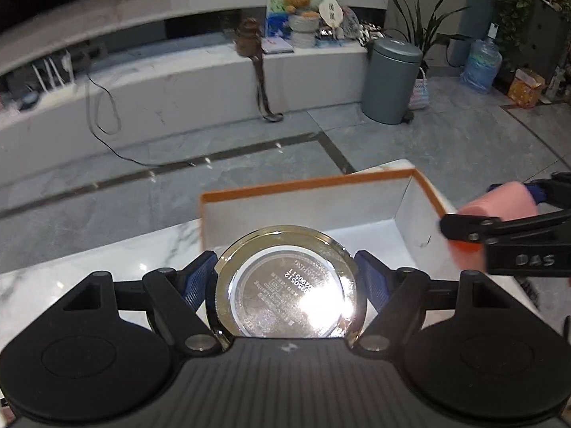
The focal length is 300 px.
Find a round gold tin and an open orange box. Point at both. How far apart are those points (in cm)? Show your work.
Round gold tin: pixel (288, 284), depth ≈ 12.1 cm
Open orange box: pixel (307, 184), depth ≈ 37.0 cm
Difference across the image ≈ 4.9 cm
Depth difference = 37.0 − 12.1 = 24.9 cm
Straight-line distance = √(difference across the image² + depth difference²) = √(4.9² + 24.9²) = 25.4 cm
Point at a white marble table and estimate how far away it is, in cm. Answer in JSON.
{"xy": [89, 262], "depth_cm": 37.5}
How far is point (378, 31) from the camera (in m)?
1.417
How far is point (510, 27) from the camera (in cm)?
162.4
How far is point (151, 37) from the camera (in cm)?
121.9
